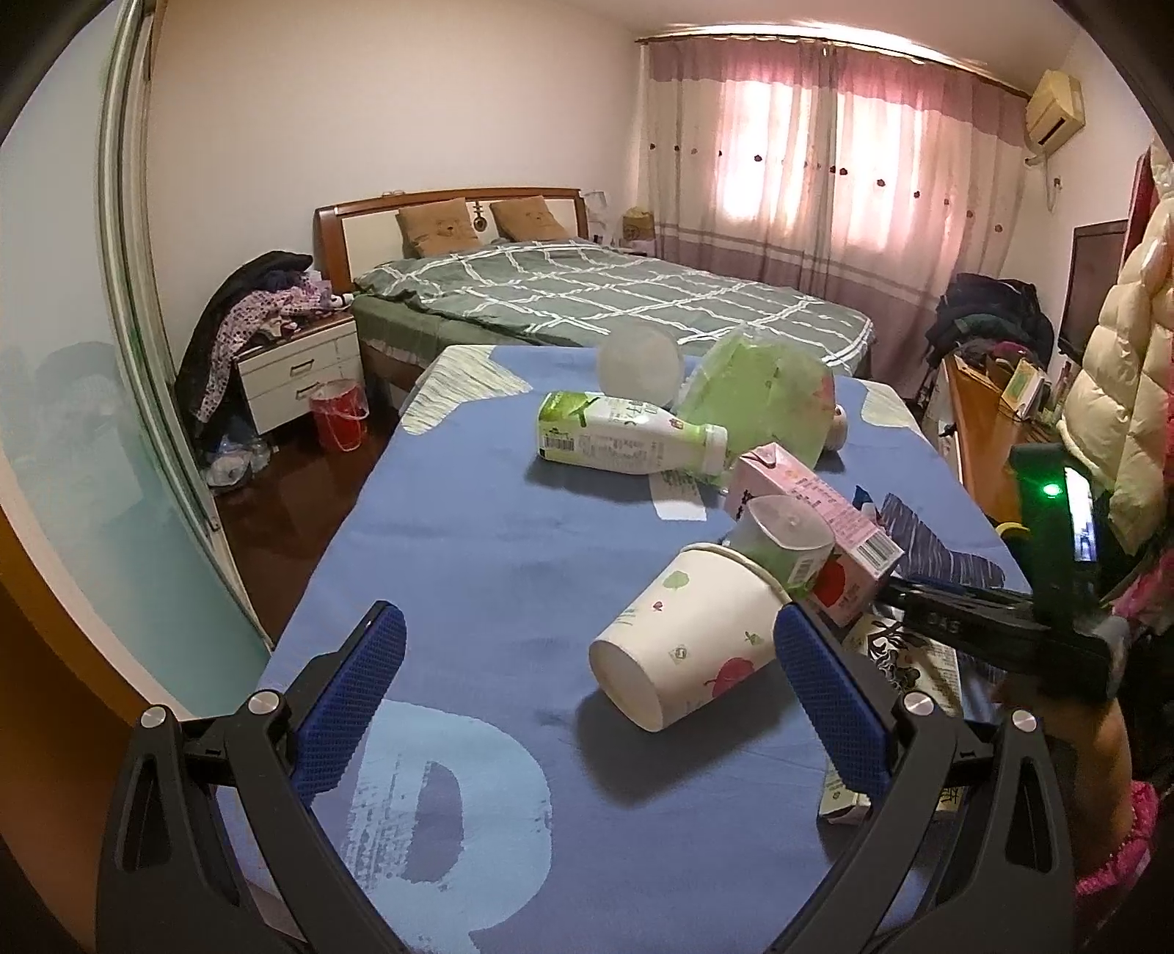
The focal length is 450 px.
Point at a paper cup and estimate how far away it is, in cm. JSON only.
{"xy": [698, 630], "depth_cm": 18.9}
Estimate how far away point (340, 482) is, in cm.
161.8
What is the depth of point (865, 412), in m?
0.49
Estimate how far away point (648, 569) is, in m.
0.29
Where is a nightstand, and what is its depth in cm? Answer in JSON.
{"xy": [283, 372], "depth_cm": 158.4}
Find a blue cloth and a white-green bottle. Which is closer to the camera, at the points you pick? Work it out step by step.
Blue cloth: at (503, 813), depth ≈ 16.1 cm
White-green bottle: at (601, 432), depth ≈ 35.1 cm
Depths: 16.1 < 35.1
Closer to the camera: blue cloth
